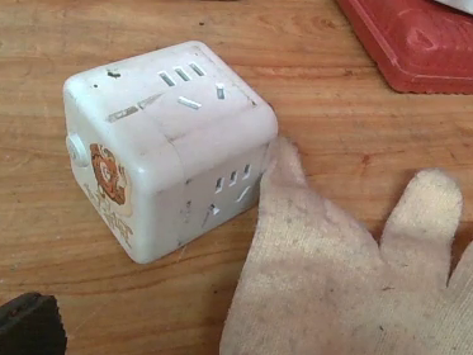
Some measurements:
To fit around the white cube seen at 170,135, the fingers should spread 0.077 m.
